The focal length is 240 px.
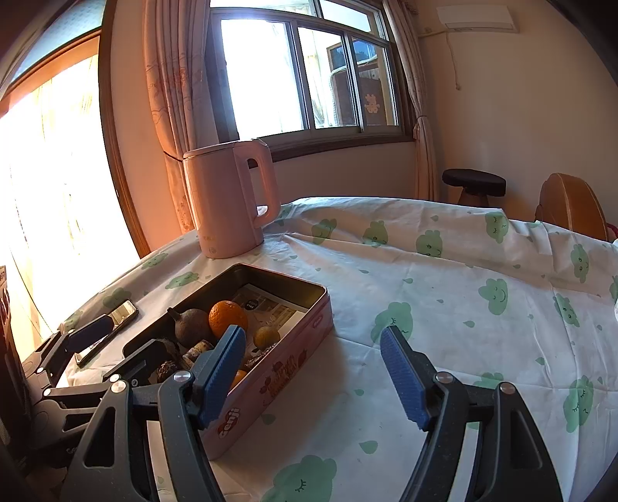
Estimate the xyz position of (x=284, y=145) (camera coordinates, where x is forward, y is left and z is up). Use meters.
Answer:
(1.233, 0.158, 0.691)

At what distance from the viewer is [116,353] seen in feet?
0.782

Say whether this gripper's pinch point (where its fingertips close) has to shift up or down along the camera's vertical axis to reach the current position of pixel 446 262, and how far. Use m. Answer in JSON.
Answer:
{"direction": "up", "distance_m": 0.043}

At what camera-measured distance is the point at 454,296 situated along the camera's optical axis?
25.3 cm

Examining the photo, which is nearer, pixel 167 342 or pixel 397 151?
pixel 167 342

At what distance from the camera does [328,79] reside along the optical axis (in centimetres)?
131.5

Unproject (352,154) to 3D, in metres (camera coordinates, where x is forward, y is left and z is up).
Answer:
(1.514, -0.288, 0.783)

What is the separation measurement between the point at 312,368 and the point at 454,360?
0.449ft

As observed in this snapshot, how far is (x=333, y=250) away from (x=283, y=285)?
5.37 inches

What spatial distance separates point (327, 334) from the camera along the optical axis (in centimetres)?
24.2

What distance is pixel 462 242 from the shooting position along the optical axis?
308 mm

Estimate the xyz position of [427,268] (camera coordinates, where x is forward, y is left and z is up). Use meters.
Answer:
(0.306, -0.163, -0.004)

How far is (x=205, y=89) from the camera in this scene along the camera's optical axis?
78.2cm

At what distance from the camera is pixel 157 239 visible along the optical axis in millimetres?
946

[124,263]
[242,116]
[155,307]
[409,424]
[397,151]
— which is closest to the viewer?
[409,424]

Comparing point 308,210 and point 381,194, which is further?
point 381,194

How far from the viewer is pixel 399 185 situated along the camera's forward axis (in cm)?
195.0

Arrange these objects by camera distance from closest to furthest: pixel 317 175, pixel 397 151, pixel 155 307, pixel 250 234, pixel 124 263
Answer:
pixel 155 307
pixel 250 234
pixel 124 263
pixel 317 175
pixel 397 151

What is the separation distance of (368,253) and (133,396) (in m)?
0.343

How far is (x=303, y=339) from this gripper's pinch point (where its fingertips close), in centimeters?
8.2

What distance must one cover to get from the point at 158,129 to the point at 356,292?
3.323 feet

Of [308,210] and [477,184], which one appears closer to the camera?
[308,210]

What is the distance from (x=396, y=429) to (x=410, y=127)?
2388 mm

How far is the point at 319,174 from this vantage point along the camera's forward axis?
1.402m

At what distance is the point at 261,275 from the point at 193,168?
248mm

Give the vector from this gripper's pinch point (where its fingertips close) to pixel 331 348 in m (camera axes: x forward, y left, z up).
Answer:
(0.097, -0.018, -0.046)

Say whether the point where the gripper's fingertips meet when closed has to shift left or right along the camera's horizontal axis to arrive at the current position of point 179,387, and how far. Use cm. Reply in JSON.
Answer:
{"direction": "left", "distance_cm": 4.8}
